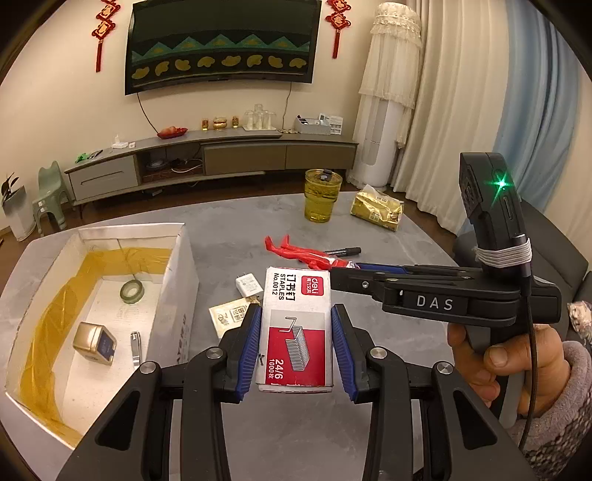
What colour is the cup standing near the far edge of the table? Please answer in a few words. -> Translucent yellow-green
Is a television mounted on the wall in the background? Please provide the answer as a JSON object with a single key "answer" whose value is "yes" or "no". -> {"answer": "yes"}
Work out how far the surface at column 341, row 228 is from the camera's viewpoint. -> 544 millimetres.
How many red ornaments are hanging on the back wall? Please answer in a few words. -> Two ornaments
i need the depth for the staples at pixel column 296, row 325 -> 113 millimetres.
